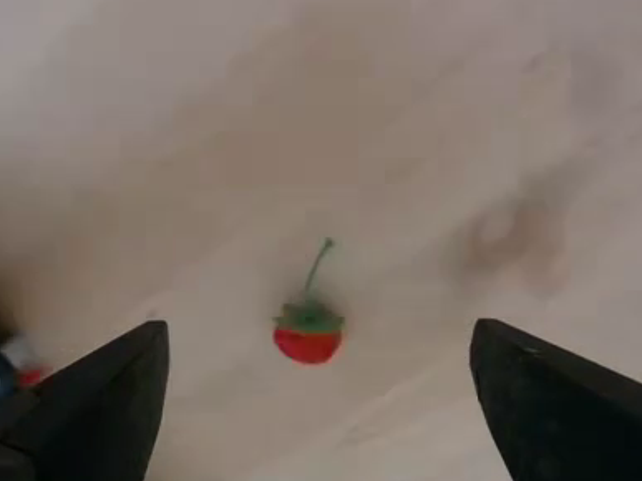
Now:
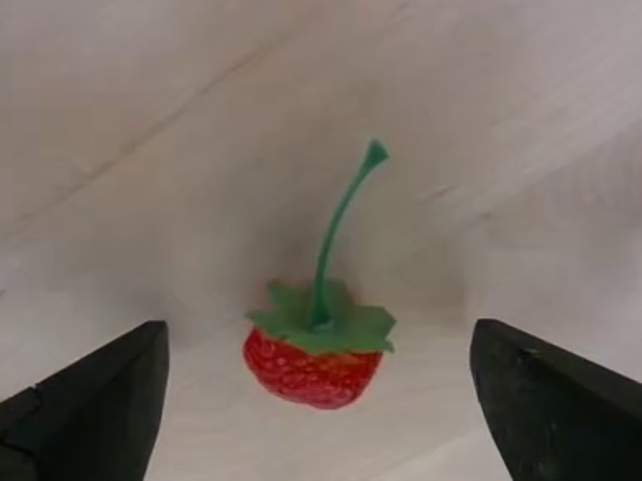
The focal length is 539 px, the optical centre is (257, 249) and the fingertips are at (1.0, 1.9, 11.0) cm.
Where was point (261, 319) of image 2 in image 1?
[280, 321]
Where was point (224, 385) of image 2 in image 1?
[262, 355]
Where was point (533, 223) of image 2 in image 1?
[416, 272]
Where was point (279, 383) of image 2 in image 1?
[291, 354]
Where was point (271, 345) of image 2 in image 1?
[284, 333]
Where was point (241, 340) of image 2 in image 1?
[271, 332]
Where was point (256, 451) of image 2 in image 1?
[281, 393]
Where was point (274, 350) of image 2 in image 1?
[286, 335]
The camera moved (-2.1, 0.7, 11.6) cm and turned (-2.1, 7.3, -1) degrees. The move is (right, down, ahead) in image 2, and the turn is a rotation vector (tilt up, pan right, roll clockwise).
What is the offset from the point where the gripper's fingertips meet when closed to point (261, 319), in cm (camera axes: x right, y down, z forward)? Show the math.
Same point in image 1: (280, 321)
Lens distortion: small
With the camera's turn undone = (280, 321) rotated by (2.1, -7.3, 1) degrees = (210, 301)
Disparity in x = 210 − 261 = -51 px
Pixels from centre = 210 − 257 = -47 px
Depth = (focal length × move right − pixels from centre × move ahead) ÷ disparity = (539 × (-2.1) − (-47) × 11.6) ÷ (-51) = (-1131.9 − (-545.2)) ÷ (-51) = -586.7 ÷ (-51) = 11.5 cm
Right of the camera = (x − centre x) × depth ÷ focal length = (261 − 257) × 11.5 ÷ 539 = 0.1 cm
Down from the camera = (y − centre y) × depth ÷ focal length = (319 − 249) × 11.5 ÷ 539 = 1.5 cm
Offset = (right, down, depth) − fingertips = (0.1, 1.5, 11.5) − (1.0, 1.9, 11.0) = (-0.9, -0.4, 0.5) cm
Between the fingers? maybe
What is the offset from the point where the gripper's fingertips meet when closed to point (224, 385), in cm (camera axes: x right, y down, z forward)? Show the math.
Same point in image 1: (262, 355)
Lens distortion: small
With the camera's turn undone = (262, 355) rotated by (2.1, -7.3, 1) degrees = (192, 335)
Disparity in y = 335 − 385 = -50 px
Pixels from centre = 335 − 249 = 86 px
Depth = (focal length × move down − pixels from centre × move ahead) ÷ disparity = (539 × 0.7 − 86 × 11.6) ÷ (-50) = (377.3 − 997.6) ÷ (-50) = -620.3 ÷ (-50) = 12.4 cm
Right of the camera = (x − centre x) × depth ÷ focal length = (224 − 257) × 12.4 ÷ 539 = -0.8 cm
Down from the camera = (y − centre y) × depth ÷ focal length = (385 − 249) × 12.4 ÷ 539 = 3.1 cm
Offset = (right, down, depth) − fingertips = (-0.8, 3.1, 12.4) − (1.0, 1.9, 11.0) = (-1.8, 1.2, 1.4) cm
Between the fingers? maybe
